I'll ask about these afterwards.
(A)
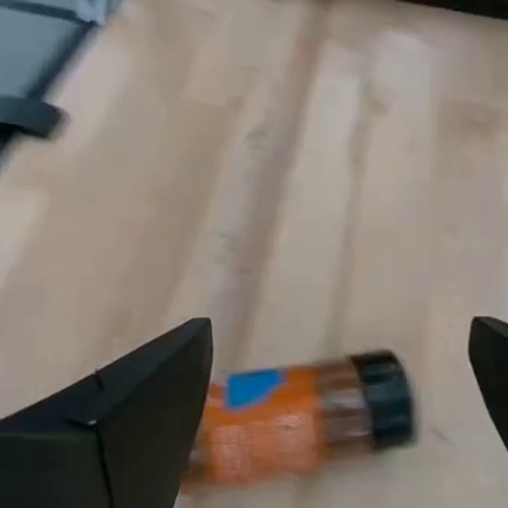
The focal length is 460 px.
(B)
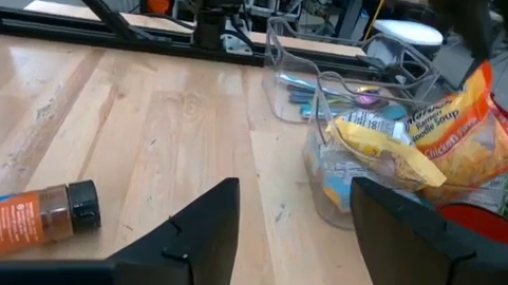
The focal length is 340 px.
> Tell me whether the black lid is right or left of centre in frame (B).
left
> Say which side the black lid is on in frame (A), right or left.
right
